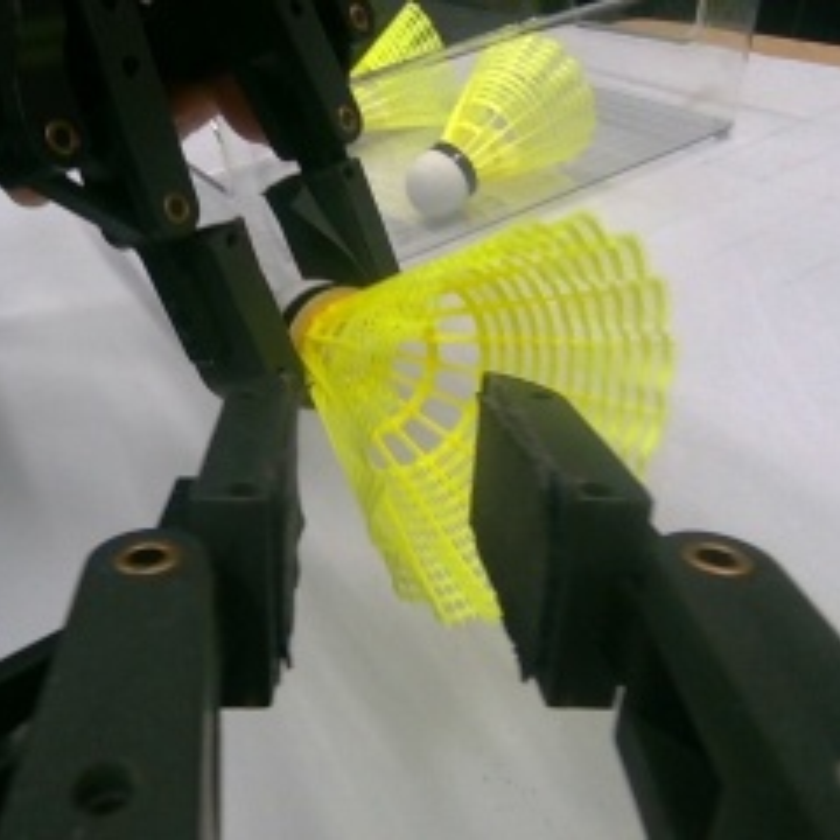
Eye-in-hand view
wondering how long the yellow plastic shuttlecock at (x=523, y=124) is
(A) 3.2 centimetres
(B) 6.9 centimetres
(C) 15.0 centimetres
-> B
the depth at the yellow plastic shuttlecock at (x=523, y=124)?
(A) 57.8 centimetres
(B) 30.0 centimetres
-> B
